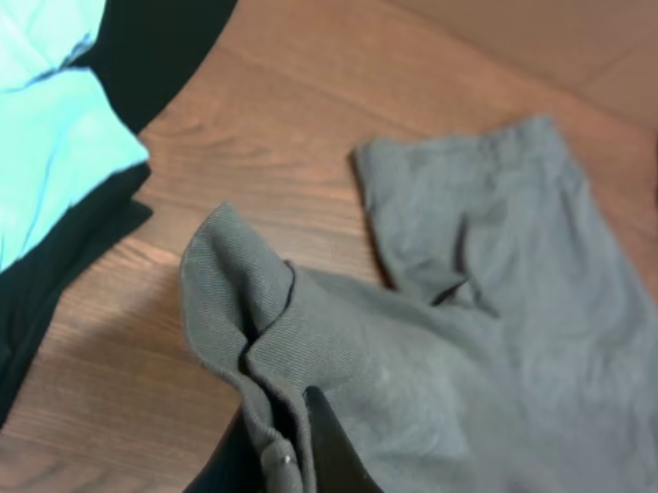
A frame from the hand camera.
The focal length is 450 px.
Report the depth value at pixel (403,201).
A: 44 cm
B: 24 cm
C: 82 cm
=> A
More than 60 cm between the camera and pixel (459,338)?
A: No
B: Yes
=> A
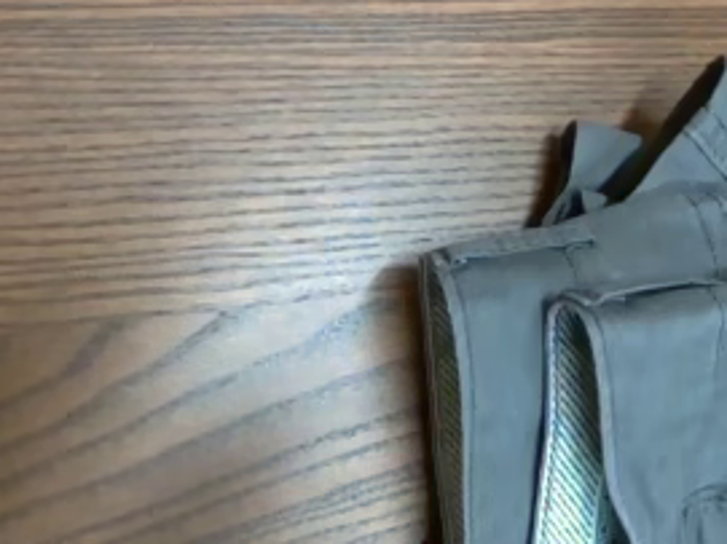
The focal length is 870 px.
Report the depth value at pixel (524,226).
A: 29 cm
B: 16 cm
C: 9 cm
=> A
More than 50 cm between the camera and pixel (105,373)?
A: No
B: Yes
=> A
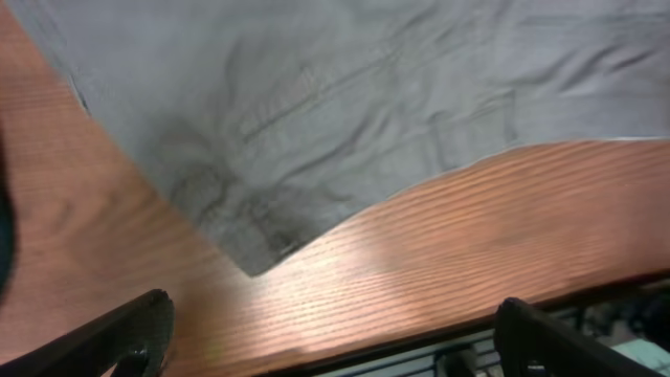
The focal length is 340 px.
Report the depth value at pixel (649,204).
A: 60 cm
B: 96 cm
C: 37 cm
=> C
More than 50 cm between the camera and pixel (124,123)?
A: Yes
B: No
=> B
